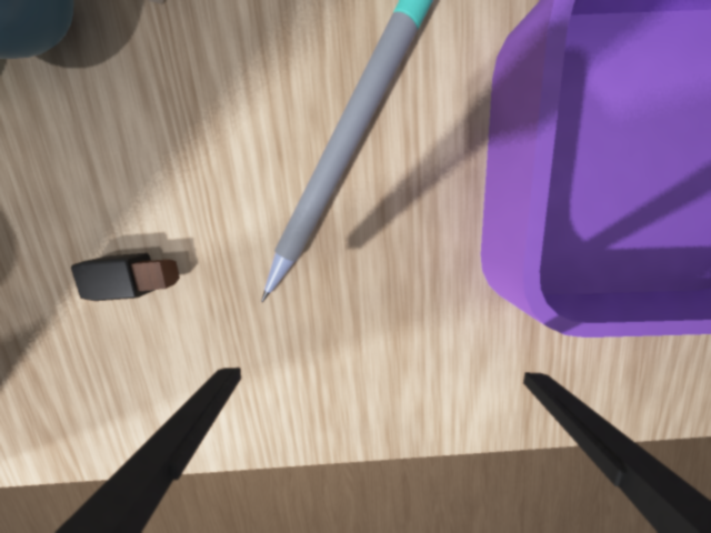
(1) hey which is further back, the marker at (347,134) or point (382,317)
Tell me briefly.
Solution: Measured from the camera, the farther of the marker at (347,134) and point (382,317) is point (382,317).
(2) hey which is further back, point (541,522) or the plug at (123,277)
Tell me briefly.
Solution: Measured from the camera, the farther of point (541,522) and the plug at (123,277) is point (541,522).
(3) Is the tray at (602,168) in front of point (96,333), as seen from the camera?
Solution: yes
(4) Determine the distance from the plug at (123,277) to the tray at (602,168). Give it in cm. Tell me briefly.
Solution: The 3D distance between the plug at (123,277) and the tray at (602,168) comes to 21.3 cm.
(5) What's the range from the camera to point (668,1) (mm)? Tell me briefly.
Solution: The range from the camera to point (668,1) is 106 mm.
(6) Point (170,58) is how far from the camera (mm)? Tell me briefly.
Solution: Along the camera's viewing axis, point (170,58) is 119 mm out.
